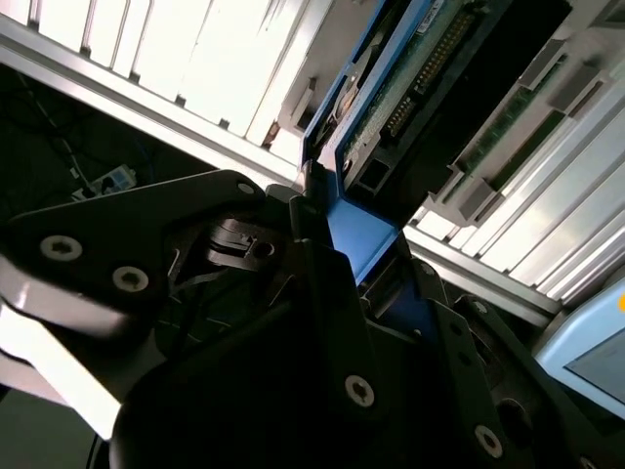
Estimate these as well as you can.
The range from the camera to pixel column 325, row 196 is 137 mm.
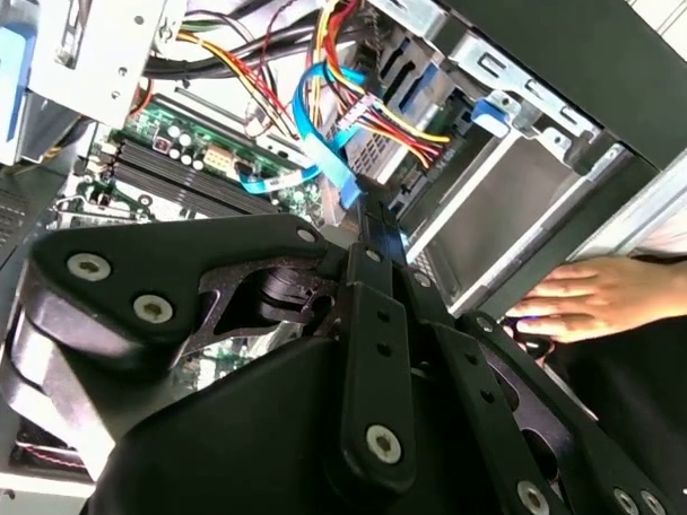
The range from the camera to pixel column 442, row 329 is 102 mm.
